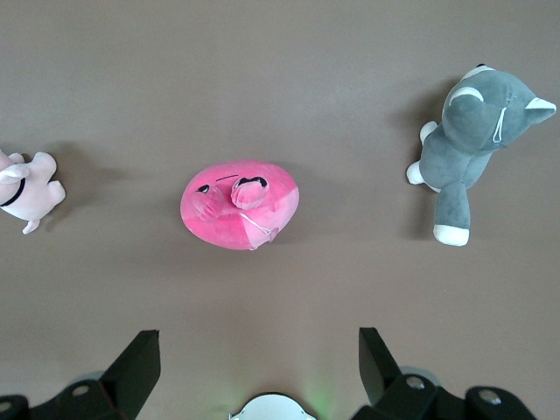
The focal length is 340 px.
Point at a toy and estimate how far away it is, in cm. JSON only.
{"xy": [238, 203], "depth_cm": 44.2}
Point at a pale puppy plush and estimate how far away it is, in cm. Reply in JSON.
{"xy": [28, 196], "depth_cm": 56.2}
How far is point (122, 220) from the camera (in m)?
0.644
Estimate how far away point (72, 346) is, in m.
0.701
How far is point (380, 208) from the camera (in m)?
0.635
